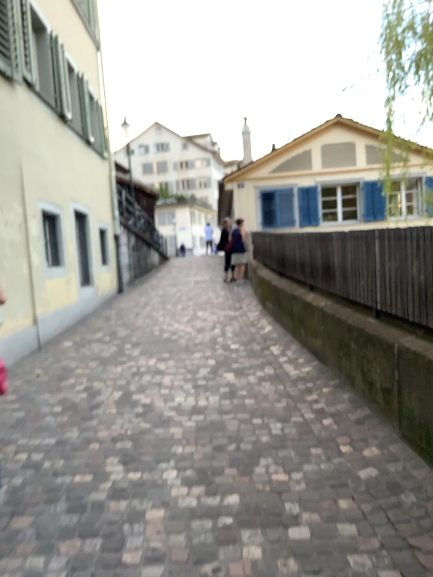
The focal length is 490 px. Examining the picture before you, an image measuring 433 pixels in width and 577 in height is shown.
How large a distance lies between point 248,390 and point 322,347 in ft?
3.41

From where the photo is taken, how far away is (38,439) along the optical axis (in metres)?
3.25

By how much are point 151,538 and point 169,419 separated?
4.37ft

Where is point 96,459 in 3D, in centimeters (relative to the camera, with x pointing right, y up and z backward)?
(-72, -108, -296)

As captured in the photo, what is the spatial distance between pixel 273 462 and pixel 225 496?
45 cm

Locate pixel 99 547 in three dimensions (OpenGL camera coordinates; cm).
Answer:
(-51, -117, -216)

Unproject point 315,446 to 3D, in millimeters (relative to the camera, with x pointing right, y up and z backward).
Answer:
(627, -1027, -3057)

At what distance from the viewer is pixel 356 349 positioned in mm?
3793

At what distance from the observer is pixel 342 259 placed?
4258mm

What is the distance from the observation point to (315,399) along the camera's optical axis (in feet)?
12.6

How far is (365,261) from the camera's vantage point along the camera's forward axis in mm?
3740

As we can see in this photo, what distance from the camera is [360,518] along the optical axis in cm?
232

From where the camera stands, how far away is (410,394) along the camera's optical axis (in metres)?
2.95

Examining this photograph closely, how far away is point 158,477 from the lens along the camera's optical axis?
2.73 metres

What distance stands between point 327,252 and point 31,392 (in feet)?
9.75

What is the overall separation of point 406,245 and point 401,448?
123 cm

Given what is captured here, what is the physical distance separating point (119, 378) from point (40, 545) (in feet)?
7.63

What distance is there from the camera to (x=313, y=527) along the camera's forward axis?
2.27 meters
